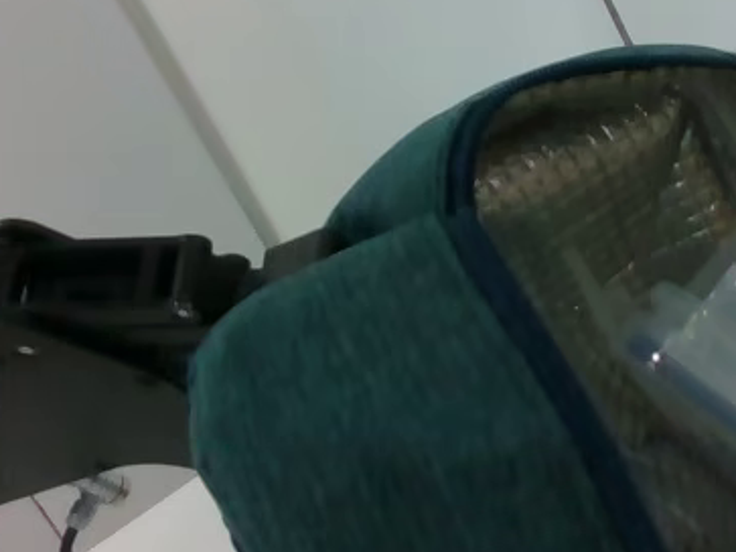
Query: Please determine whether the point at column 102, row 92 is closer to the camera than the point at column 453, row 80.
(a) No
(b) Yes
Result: a
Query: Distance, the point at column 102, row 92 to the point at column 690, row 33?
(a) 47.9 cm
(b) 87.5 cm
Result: b
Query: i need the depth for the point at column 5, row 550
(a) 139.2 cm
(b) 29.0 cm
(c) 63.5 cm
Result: a
